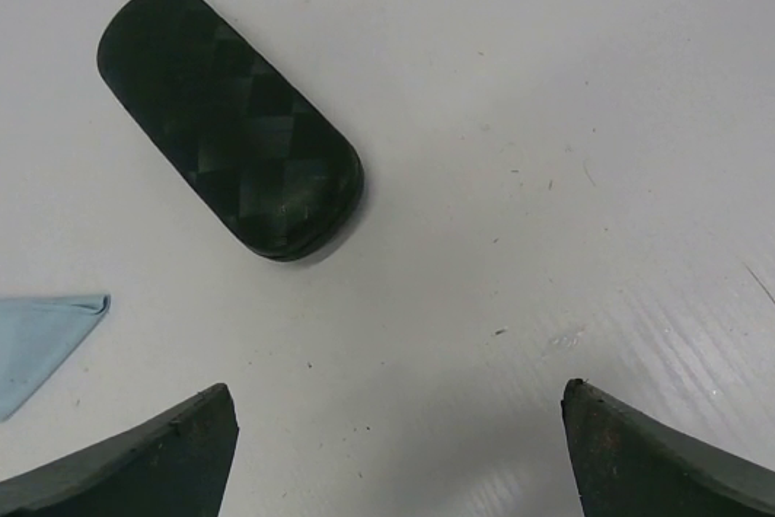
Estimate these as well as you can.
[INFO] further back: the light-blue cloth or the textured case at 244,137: The light-blue cloth
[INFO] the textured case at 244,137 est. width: 0.057 metres
